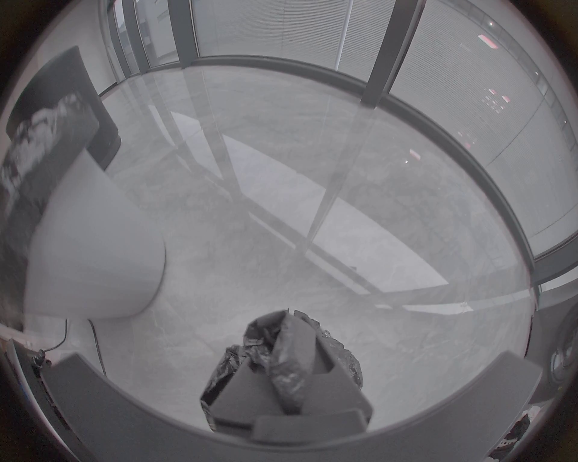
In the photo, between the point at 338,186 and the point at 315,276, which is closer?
the point at 315,276

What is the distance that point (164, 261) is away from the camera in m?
0.220

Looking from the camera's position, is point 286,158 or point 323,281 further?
point 286,158

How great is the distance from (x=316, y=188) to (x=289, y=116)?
0.278m

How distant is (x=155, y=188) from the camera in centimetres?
27.6

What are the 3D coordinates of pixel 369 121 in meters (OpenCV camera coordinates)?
(0.273, -0.373, 0.421)

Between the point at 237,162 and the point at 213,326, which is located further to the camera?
the point at 237,162

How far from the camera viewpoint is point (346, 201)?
281mm

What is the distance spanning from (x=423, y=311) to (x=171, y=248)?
0.458 meters

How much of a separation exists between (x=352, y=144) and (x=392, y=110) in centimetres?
39.0

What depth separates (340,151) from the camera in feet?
1.108

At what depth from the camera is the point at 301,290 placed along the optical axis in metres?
0.218

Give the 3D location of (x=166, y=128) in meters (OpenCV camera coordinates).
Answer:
(-0.390, -0.332, 0.363)

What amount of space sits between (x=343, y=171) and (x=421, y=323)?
0.331 meters

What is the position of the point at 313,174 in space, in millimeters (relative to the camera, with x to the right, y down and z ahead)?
(51, -117, 303)

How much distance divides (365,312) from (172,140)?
0.599 metres

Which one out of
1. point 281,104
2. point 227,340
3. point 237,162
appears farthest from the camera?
point 281,104

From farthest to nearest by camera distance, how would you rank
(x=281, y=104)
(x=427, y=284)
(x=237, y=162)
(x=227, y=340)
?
1. (x=281, y=104)
2. (x=237, y=162)
3. (x=427, y=284)
4. (x=227, y=340)

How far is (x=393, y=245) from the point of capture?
25.1 cm

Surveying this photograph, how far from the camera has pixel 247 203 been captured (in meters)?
0.271

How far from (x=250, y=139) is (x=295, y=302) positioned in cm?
36.3

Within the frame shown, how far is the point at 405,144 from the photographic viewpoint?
1.269 feet

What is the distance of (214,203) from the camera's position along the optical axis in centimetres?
26.9
